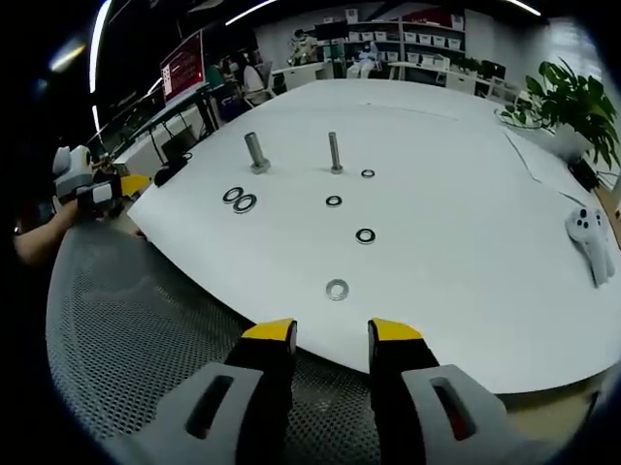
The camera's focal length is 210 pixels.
**how far away is the surface at [355, 232] from the camera in this shot
In cm, please.**
20.2 cm

**The surface at [320, 141] is how far from the camera, in cm?**
34.7 cm

**The surface at [337, 91] and the surface at [397, 325]: which one is nearer to the camera?**
The surface at [397, 325]

**Depth reading at the surface at [422, 206], in cm?**
21.0 cm

**How much distance separates the camera from the surface at [373, 106], in cm?**
47.1 cm

**I need to know if the surface at [340, 69] is closer than 210 cm to the camera.**
No

